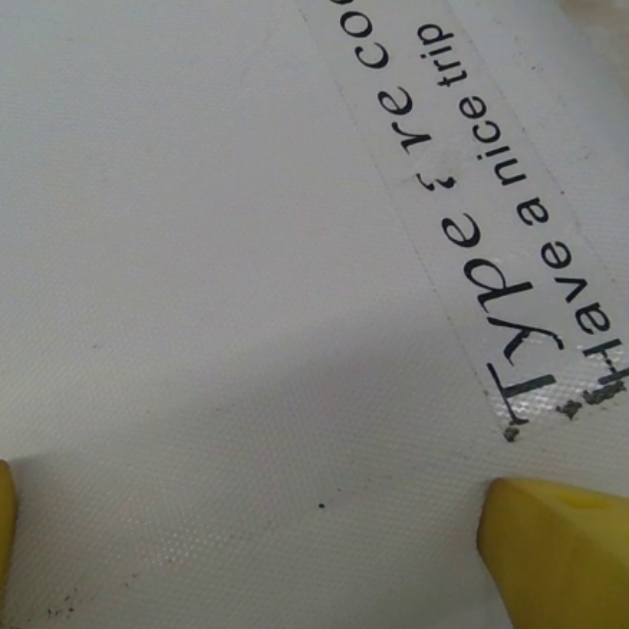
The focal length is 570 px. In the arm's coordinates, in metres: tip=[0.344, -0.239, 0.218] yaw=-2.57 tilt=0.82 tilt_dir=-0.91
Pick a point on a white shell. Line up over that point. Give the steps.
White shell: pixel (161, 227)
Spot straight below the gripper: (258, 495)
Gap right in the picture ~ -0.021 m
Gap up in the picture ~ 0.051 m
Picture right, in the arm's axes = (cos(yaw), sin(yaw)) = (cos(-2.57), sin(-2.57)) = (-0.841, -0.541)
Picture up, in the arm's axes = (-sin(yaw), cos(yaw)) = (0.541, -0.841)
Move = gap right * picture right + gap up * picture up = -0.021 * (-0.841, -0.541) + 0.051 * (0.541, -0.841) = (0.045, -0.032) m
Target = tip + move = (0.344, -0.239) + (0.045, -0.032) = (0.389, -0.271) m
Distance to move = sqrt(0.045**2 + (-0.032)**2) = 0.055 m
Lined up before the move (within 0.02 m)? 0.055 >= 0.02, so no
